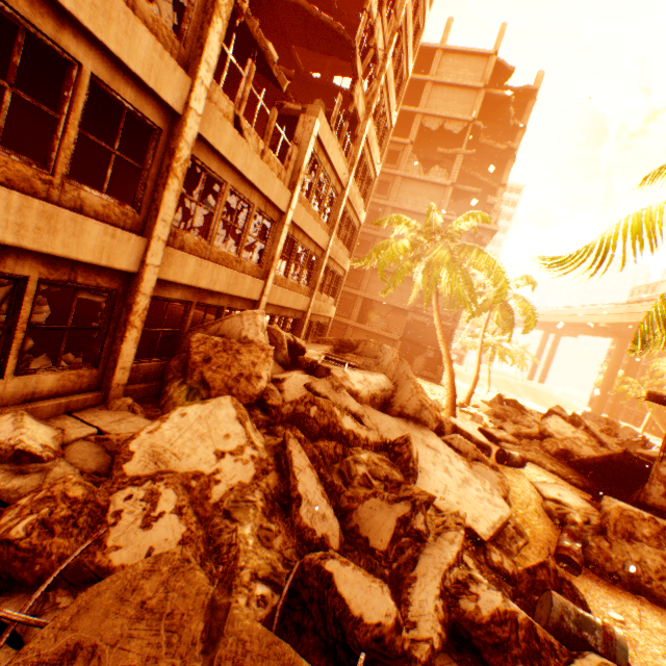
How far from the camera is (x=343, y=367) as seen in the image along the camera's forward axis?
10164 mm

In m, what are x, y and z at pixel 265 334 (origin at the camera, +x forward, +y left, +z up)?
(8.79, 1.77, -0.04)

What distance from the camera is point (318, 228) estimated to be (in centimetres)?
1411

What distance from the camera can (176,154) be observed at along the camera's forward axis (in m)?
6.18

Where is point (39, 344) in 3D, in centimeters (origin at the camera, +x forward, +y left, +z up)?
(778, 687, -28)

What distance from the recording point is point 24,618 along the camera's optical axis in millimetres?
1960

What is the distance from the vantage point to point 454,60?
32094 millimetres

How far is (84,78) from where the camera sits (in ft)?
15.2

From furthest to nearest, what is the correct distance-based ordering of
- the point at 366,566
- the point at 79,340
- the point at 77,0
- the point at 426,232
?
the point at 426,232
the point at 79,340
the point at 77,0
the point at 366,566

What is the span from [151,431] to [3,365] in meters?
2.42

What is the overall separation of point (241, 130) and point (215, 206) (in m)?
1.90

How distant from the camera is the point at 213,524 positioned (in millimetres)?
3855

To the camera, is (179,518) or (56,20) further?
(56,20)

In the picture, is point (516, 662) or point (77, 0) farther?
point (77, 0)

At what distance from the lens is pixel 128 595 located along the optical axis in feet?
6.77

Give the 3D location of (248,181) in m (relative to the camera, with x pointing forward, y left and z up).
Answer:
(8.73, 2.22, 3.97)

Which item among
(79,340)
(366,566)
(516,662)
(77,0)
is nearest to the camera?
(516,662)

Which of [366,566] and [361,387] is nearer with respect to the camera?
[366,566]

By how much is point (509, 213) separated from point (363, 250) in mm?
49507

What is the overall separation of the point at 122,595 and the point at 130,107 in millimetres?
6536

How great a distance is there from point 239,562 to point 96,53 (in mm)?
6805

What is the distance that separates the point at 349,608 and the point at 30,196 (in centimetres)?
612

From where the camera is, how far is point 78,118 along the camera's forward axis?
4699 millimetres
